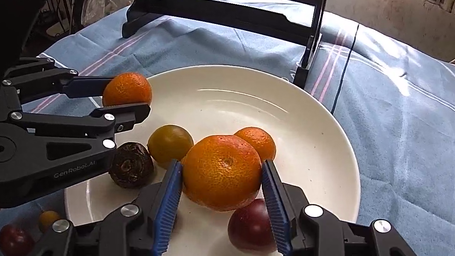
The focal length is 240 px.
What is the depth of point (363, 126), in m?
0.253
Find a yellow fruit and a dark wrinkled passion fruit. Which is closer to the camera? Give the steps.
Yellow fruit: at (222, 169), depth ~ 10.9 cm
Dark wrinkled passion fruit: at (132, 169), depth ~ 18.4 cm
Depths: 10.9 < 18.4
Answer: yellow fruit
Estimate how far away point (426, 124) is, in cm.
24.8
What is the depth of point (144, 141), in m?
0.232
